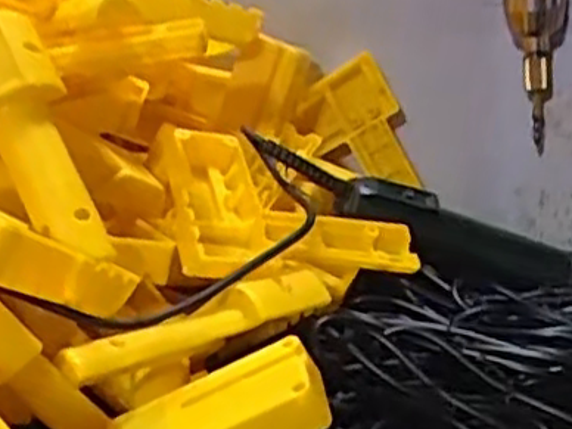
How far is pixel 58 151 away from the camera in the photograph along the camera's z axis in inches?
18.96

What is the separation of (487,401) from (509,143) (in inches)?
16.06

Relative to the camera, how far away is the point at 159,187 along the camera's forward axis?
585 mm

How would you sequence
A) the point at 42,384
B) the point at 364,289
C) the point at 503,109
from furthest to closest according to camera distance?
the point at 503,109, the point at 364,289, the point at 42,384

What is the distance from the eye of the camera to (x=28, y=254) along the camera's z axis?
39.4cm

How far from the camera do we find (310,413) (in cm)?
39.8

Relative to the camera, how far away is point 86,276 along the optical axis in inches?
17.21

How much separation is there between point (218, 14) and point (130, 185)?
131 mm

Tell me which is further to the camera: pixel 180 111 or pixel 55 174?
pixel 180 111

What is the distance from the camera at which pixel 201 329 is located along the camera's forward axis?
1.513 ft

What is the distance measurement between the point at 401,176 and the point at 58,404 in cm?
34.9

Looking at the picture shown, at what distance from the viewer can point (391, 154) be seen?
686mm

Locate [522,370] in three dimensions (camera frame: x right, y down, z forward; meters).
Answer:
(0.130, 0.086, 0.490)

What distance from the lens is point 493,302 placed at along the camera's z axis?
1.857 ft

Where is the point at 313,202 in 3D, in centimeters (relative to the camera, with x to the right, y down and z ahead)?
(1.8, -0.8, 60.7)

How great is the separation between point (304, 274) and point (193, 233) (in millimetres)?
66

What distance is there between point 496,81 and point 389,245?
0.242m

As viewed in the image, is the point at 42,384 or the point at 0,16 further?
the point at 0,16

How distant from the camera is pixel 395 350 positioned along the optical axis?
0.498m

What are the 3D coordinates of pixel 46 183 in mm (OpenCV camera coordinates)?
(-124, -16, 469)

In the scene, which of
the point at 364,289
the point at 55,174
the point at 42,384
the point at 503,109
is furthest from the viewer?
the point at 503,109

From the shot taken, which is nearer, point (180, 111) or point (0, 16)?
point (0, 16)

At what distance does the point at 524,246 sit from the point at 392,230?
12.2 centimetres
